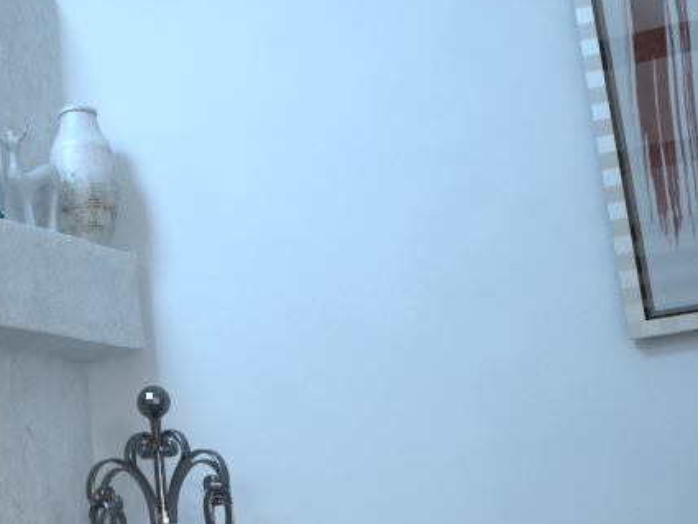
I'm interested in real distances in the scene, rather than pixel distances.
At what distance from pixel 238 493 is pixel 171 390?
29 centimetres

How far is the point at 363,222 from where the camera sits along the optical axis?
10.6 feet

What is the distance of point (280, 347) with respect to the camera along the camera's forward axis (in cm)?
322

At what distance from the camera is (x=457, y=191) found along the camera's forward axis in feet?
10.4

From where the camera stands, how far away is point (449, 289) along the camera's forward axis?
3.14 meters

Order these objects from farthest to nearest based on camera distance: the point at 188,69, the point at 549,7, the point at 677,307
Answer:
the point at 188,69, the point at 549,7, the point at 677,307

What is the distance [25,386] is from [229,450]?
471 millimetres

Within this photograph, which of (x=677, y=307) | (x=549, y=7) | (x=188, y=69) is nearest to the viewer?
(x=677, y=307)

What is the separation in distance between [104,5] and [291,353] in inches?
39.3

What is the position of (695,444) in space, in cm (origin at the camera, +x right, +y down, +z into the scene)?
(69, 36, 295)

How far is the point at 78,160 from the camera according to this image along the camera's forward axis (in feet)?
10.6

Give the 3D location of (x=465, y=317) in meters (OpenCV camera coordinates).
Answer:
(0.25, 0.12, 3.12)

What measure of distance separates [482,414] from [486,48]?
0.80 m

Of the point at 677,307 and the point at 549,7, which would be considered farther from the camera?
the point at 549,7

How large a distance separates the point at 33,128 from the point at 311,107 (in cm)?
65

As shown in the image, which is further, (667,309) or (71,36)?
(71,36)

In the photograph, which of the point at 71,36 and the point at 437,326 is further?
the point at 71,36

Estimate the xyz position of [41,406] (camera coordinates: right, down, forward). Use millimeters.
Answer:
(-665, 313, 3114)

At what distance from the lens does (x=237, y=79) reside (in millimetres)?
3380

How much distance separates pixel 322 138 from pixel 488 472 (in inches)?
32.8

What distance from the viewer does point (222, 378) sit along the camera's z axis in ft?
10.6

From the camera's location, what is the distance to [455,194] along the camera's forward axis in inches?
125

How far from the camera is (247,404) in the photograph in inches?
127
